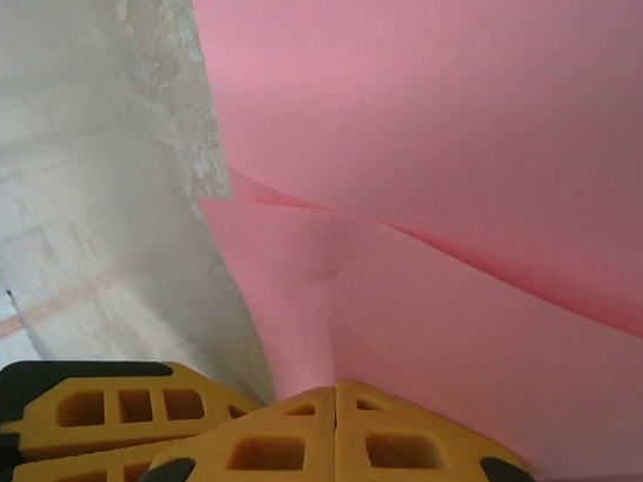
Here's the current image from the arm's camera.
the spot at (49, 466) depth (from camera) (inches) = 3.7
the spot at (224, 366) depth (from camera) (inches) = 5.6
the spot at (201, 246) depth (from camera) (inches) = 4.6
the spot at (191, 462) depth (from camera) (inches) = 2.5
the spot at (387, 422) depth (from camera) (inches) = 2.9
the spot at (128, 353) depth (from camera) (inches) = 9.1
